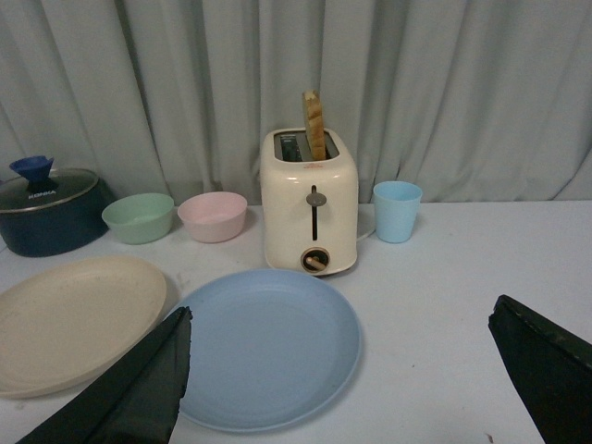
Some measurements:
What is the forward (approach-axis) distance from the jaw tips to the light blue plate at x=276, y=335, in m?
It's 0.23 m.
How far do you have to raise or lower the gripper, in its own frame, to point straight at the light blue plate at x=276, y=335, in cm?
The gripper should go 26 cm down.
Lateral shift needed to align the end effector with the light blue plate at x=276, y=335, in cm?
Around 3 cm left.
